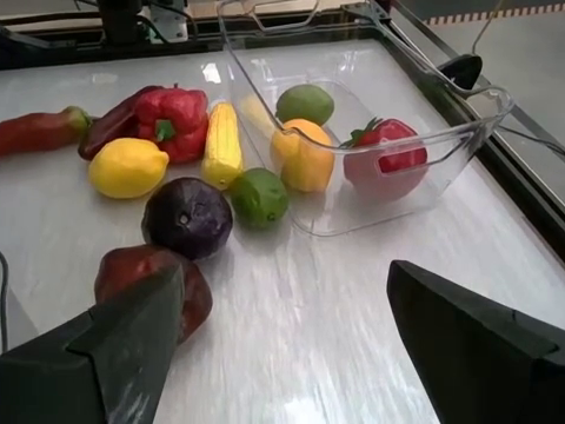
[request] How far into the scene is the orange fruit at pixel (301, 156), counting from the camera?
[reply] ~31.1 centimeters.
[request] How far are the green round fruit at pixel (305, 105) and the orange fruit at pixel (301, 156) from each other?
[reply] ~11.1 centimeters.
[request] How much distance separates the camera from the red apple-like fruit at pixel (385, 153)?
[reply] ~27.0 centimeters.
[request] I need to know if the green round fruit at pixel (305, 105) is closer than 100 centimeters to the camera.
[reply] Yes.
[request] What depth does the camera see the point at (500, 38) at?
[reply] ~273.5 centimeters.
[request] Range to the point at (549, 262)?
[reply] ~33.6 centimeters.
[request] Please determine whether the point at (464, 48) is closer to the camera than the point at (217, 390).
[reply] No.
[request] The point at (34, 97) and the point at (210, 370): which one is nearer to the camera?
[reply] The point at (210, 370).
